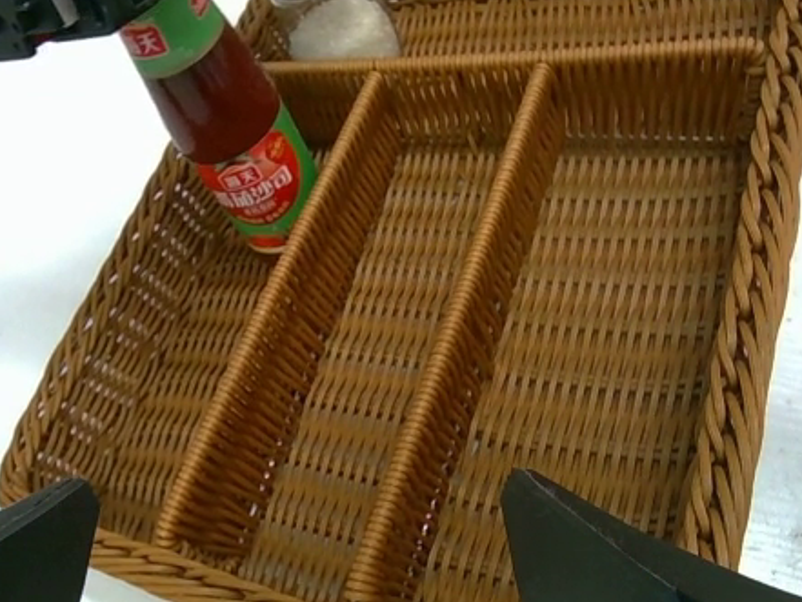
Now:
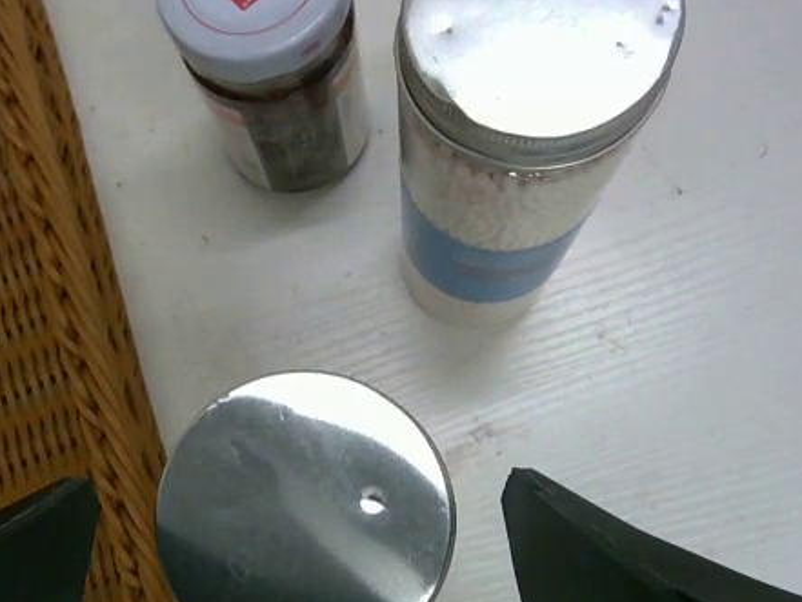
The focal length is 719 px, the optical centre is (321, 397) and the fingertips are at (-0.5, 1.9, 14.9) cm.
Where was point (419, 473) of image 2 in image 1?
out of view
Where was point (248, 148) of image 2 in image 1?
out of view
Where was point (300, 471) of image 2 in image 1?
out of view
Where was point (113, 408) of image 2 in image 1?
[751, 443]
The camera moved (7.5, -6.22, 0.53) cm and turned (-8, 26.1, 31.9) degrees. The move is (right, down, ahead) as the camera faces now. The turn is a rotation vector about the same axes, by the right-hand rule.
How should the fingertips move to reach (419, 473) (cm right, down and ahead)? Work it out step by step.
In image 1: out of view, so can't triangulate
Depth ~ 13.0 cm
Right of the camera = (x - centre x) * depth / focal length = (419 - 321) * 13.0 / 719 = 1.8 cm
Down from the camera = (y - centre y) * depth / focal length = (473 - 397) * 13.0 / 719 = 1.4 cm
Offset = (right, down, depth) - fingertips = (1.8, 1.4, 13.0) - (-0.5, 1.9, 14.9) = (2.3, -0.5, -1.9) cm
Is that point where the fingertips would close? maybe
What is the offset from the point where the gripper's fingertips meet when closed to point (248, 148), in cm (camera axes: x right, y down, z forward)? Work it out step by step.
In image 1: out of view, so can't triangulate
Depth ~ 26.7 cm
Right of the camera = (x - centre x) * depth / focal length = (248 - 321) * 26.7 / 719 = -2.7 cm
Down from the camera = (y - centre y) * depth / focal length = (148 - 397) * 26.7 / 719 = -9.2 cm
Offset = (right, down, depth) - fingertips = (-2.7, -9.2, 26.7) - (-0.5, 1.9, 14.9) = (-2.2, -11.1, 11.8) cm
Is that point where the fingertips would close? no
